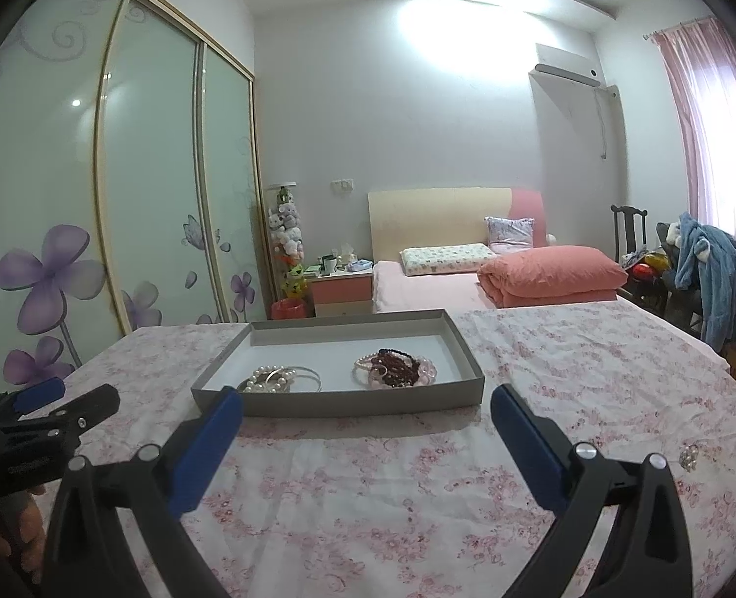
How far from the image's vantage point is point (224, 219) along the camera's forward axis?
1.74m

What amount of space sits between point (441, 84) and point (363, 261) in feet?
5.54

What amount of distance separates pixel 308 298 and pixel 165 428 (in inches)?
81.81

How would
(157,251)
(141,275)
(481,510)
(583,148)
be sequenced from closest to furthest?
(481,510) < (141,275) < (157,251) < (583,148)

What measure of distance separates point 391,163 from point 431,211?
0.51 m

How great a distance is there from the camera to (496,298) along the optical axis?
141.5 cm

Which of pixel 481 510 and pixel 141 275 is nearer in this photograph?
pixel 481 510

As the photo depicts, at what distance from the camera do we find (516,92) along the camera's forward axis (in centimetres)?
197.5

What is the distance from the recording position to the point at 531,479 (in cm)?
6.8

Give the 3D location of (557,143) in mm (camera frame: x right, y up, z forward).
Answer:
(1725, 1432, 2083)

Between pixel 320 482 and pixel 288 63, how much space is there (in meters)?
2.92

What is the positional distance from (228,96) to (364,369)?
227.8 centimetres

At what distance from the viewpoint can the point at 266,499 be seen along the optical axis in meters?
0.20

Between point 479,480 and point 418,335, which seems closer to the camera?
point 479,480

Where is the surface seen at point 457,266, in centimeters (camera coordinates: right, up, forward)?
(59.4, 21.6, 193.3)

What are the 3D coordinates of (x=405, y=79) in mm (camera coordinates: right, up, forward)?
(315, 1841, 2013)

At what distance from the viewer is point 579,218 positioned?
7.398ft

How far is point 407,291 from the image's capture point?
1692mm

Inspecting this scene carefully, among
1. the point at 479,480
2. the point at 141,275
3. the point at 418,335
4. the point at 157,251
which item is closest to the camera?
the point at 479,480

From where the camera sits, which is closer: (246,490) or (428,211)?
(246,490)

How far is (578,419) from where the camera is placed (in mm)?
234

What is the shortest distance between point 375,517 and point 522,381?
23.3cm

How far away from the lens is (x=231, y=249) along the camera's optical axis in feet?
6.04
